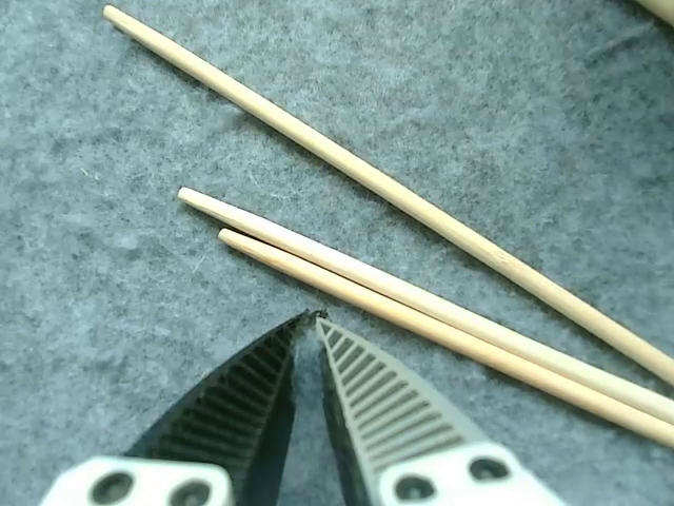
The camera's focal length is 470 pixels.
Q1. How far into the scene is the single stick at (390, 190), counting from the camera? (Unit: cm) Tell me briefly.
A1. Along the camera's viewing axis, the single stick at (390, 190) is 13.1 cm out.

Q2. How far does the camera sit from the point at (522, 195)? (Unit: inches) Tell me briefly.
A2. The distance from the camera to the point at (522, 195) is 5.2 in.

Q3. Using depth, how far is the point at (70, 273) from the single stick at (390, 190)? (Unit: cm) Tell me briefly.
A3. As the crow flies, the point at (70, 273) to the single stick at (390, 190) is 9.7 cm.

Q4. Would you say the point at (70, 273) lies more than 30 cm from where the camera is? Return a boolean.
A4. false

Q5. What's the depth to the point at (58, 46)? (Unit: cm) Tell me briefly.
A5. The point at (58, 46) sits 14.6 cm from the camera.

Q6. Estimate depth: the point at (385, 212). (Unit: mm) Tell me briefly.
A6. From the lens, the point at (385, 212) is about 134 mm away.

